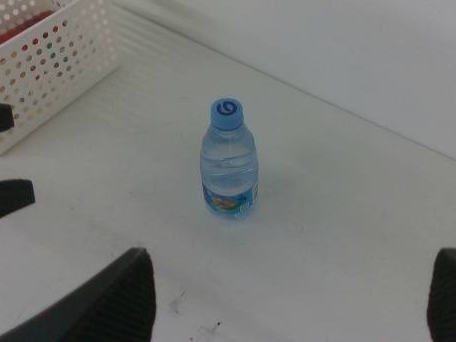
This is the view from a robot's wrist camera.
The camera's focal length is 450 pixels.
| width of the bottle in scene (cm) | 6 |
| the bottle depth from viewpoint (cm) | 46 |
